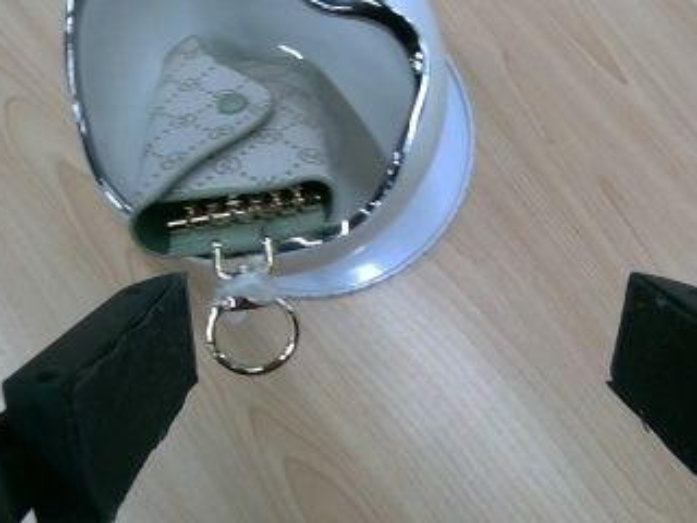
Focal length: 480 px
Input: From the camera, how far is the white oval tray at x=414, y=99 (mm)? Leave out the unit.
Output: 144
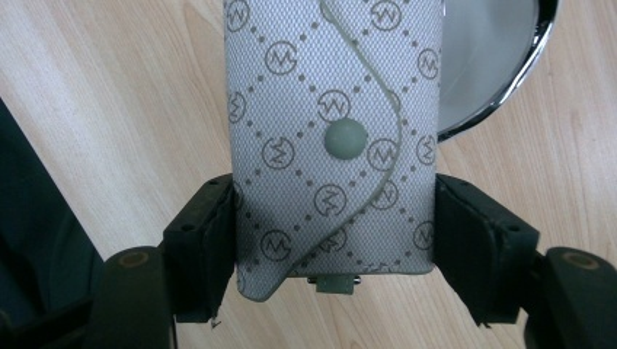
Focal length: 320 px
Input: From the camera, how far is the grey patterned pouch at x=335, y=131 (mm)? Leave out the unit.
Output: 79
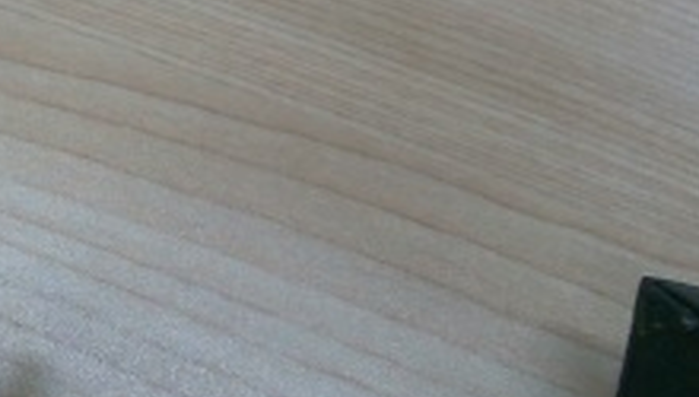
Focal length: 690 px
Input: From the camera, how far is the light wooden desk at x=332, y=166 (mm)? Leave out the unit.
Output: 118
